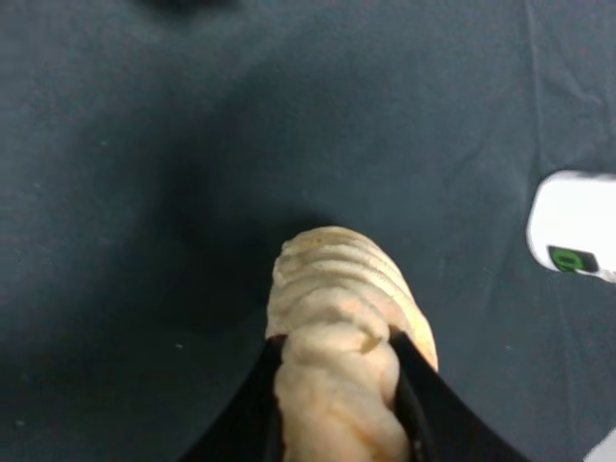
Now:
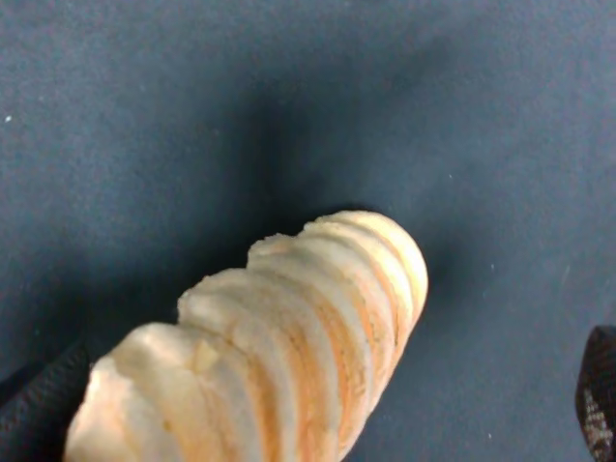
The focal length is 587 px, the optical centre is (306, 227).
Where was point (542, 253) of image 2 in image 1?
[411, 250]
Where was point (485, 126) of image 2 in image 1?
[329, 138]
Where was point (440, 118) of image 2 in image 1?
[281, 137]
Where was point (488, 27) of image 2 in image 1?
[313, 43]
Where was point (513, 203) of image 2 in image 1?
[373, 207]
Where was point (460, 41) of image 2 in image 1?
[286, 60]
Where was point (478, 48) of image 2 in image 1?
[306, 65]
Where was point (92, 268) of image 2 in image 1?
out of view
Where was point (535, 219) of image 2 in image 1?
[398, 219]
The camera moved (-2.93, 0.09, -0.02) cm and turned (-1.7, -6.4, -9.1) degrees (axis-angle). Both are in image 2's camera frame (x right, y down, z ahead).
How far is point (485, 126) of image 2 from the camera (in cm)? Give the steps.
Match in image 1: (329, 138)
Lens distortion: small
Corrected for the turn = (329, 138) rotated by (1.7, 6.4, 9.1) degrees = (411, 129)
Parallax in x = 411 − 485 = -74 px
Pixels from centre = 411 − 306 = 105 px
Depth = (focal length × move right − pixels from centre × move ahead) ÷ parallax = (587 × (-2.93) − 105 × (-0.02)) ÷ (-74) = (-1719.91 − (-2.1)) ÷ (-74) = -1717.81 ÷ (-74) = 23.2 cm
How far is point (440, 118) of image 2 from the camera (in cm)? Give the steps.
Match in image 1: (281, 137)
Lens distortion: small
Corrected for the turn = (281, 137) rotated by (1.7, 6.4, 9.1) degrees = (362, 121)
Parallax in x = 362 − 440 = -78 px
Pixels from centre = 362 − 306 = 56 px
Depth = (focal length × move right − pixels from centre × move ahead) ÷ parallax = (587 × (-2.93) − 56 × (-0.02)) ÷ (-78) = (-1719.91 − (-1.12)) ÷ (-78) = -1718.79 ÷ (-78) = 22.0 cm
